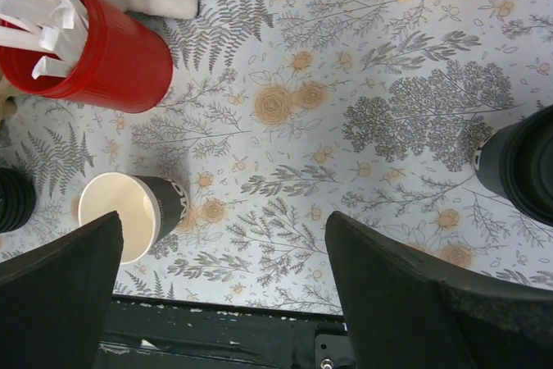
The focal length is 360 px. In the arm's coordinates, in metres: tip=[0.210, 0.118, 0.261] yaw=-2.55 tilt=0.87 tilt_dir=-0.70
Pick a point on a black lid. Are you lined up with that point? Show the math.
Black lid: at (530, 168)
Going straight down, the gripper lands at: (297, 180)
Gap right in the picture: about 0.166 m
Gap up in the picture: about 0.019 m
Picture right, in the arm's axes = (cos(yaw), sin(yaw)) = (cos(-2.55), sin(-2.55)) = (-0.830, -0.558)
Picture up, in the arm's axes = (-sin(yaw), cos(yaw)) = (0.558, -0.830)
Move = gap right * picture right + gap up * picture up = 0.166 * (-0.830, -0.558) + 0.019 * (0.558, -0.830) = (-0.127, -0.108) m
New position = tip + move = (0.210, 0.118) + (-0.127, -0.108) = (0.083, 0.010) m
Distance to move = sqrt((-0.127)^2 + (-0.108)^2) = 0.167 m
Lined up (within 0.02 m)? 0.167 >= 0.02, so no
